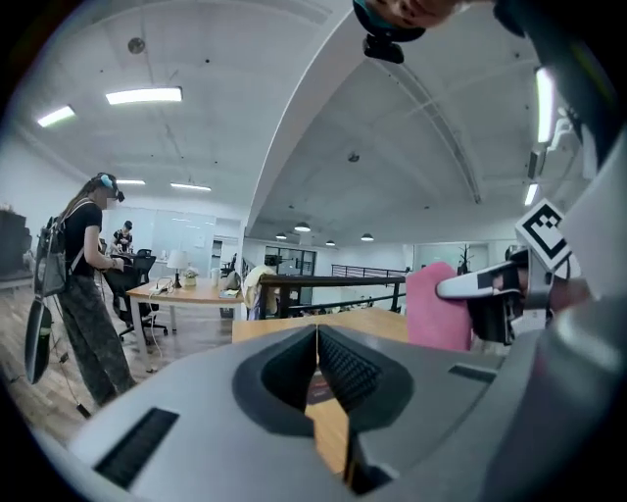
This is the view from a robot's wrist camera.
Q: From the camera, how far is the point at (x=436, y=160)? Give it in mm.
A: ~2300 mm
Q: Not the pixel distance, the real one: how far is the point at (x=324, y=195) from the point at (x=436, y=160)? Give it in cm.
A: ~312.4 cm
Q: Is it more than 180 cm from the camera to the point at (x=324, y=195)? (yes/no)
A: yes
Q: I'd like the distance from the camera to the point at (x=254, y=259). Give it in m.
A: ~6.224 m
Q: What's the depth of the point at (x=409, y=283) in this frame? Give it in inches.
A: ~8.2 in
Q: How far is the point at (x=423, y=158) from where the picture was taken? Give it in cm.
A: ~236.8 cm
